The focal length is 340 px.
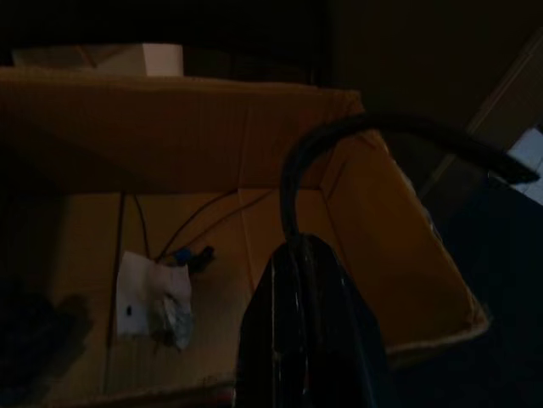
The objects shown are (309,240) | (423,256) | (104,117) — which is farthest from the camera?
(104,117)

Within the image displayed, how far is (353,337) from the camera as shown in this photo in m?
0.068

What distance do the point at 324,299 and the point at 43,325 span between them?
0.339m

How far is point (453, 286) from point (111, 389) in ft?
1.035

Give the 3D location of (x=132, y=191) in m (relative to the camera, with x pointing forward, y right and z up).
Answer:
(0.462, -0.184, 0.010)

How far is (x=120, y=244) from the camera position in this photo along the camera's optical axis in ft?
1.380

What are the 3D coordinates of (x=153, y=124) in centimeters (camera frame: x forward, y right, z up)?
(38.7, -13.0, 8.3)

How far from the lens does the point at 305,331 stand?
69 millimetres

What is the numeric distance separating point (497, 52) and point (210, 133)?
1.082 feet

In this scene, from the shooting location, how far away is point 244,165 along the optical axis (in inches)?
17.98

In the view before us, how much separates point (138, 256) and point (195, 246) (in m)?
0.068

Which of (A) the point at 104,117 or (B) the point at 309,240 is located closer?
(B) the point at 309,240

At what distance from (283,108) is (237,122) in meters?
0.056

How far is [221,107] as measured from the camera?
1.269 ft

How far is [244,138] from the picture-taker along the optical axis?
1.393ft

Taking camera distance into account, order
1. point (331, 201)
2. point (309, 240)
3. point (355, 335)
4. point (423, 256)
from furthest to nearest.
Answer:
point (331, 201), point (423, 256), point (309, 240), point (355, 335)

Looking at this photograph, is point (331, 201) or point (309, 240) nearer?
point (309, 240)

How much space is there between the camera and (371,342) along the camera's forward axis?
0.228ft

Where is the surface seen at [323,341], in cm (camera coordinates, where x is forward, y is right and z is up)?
(6.7, 1.0, -2.8)

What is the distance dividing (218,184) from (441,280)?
0.981 ft

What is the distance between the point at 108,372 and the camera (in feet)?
1.089

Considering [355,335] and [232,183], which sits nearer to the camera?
[355,335]

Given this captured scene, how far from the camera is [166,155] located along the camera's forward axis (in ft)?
1.384
